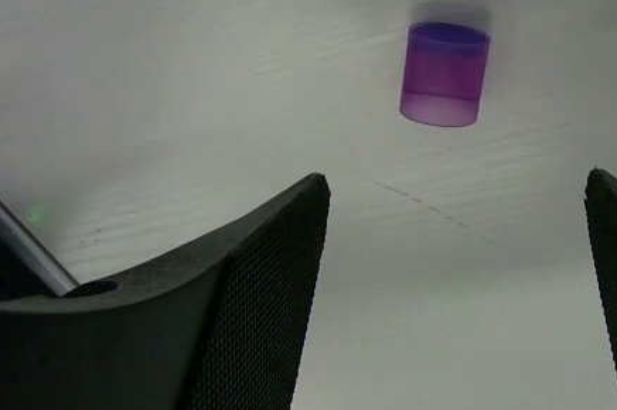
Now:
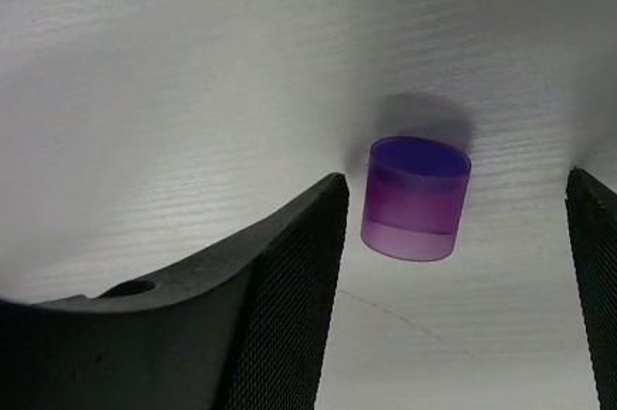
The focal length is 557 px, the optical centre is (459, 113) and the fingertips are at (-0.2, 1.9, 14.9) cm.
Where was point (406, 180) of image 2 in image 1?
[441, 48]
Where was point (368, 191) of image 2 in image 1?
[406, 65]
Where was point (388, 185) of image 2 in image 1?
[425, 54]
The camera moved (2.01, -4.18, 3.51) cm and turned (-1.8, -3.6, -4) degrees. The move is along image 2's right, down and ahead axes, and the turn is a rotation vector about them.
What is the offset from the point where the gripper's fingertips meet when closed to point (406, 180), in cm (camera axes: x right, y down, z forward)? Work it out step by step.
Match in image 1: (441, 48)
Lens distortion: small
Without the rotation = (441, 48) rotated by (1.8, 3.6, 4) degrees = (481, 30)
Disparity in y = 30 - 180 = -150 px
Pixels from centre = 30 - 113 = -83 px
Depth = (focal length · move down - pixels from centre · move ahead) / disparity = (557 · (-4.18) - (-83) · 3.51) / (-150) = (-2328.26 - (-291.33)) / (-150) = -2036.93 / (-150) = 13.6 cm
Right of the camera = (x - centre x) · depth / focal length = (406 - 459) · 13.6 / 557 = -1.3 cm
Down from the camera = (y - centre y) · depth / focal length = (180 - 113) · 13.6 / 557 = 1.6 cm
From the fingertips = (right, down, depth) - fingertips = (-1.3, 1.6, 13.6) - (-0.2, 1.9, 14.9) = (-1.1, -0.3, -1.3) cm
Between the fingers? maybe
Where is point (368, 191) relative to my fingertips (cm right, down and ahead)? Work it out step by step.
Match in image 1: (406, 65)
Lens distortion: small
Without the rotation = (406, 65) rotated by (1.8, 3.6, 4) degrees = (445, 45)
Disparity in y = 45 - 191 = -146 px
Pixels from centre = 45 - 113 = -68 px
Depth = (focal length · move down - pixels from centre · move ahead) / disparity = (557 · (-4.18) - (-68) · 3.51) / (-146) = (-2328.26 - (-238.68)) / (-146) = -2089.58 / (-146) = 14.3 cm
Right of the camera = (x - centre x) · depth / focal length = (368 - 459) · 14.3 / 557 = -2.3 cm
Down from the camera = (y - centre y) · depth / focal length = (191 - 113) · 14.3 / 557 = 2.0 cm
From the fingertips = (right, down, depth) - fingertips = (-2.3, 2.0, 14.3) - (-0.2, 1.9, 14.9) = (-2.1, 0.1, -0.6) cm
Between the fingers? maybe
